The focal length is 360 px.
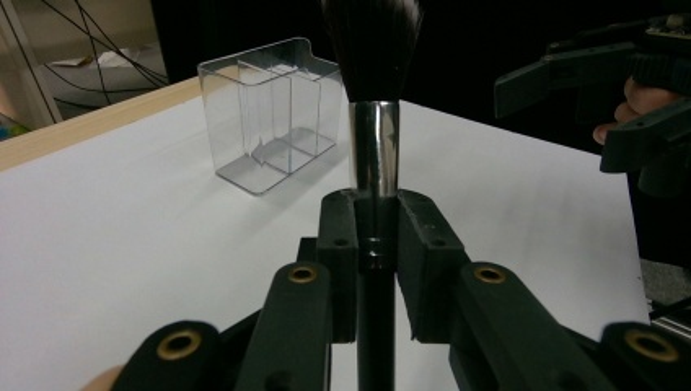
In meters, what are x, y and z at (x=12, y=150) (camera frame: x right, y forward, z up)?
(-0.342, 0.361, 0.046)

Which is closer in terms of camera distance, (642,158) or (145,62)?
(642,158)

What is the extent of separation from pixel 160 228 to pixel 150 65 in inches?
74.73

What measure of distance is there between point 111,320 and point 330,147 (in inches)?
9.80

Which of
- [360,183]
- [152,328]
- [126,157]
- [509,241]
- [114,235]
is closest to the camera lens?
[360,183]

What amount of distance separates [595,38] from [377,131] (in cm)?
22.2

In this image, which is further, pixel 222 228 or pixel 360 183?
pixel 222 228

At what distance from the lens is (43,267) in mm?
232

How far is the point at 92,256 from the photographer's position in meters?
0.243

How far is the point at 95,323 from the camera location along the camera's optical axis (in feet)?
0.676

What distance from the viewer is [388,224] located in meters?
0.089

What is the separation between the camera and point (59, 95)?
5.779 ft

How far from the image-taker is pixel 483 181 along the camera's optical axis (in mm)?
365

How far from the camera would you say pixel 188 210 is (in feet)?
0.945

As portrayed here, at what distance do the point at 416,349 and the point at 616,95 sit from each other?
8.41 inches

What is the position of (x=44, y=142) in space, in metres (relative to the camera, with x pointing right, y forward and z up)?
(-0.324, 0.378, 0.057)

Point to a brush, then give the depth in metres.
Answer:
[372,155], 0.085 metres

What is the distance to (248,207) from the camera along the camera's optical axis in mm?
299
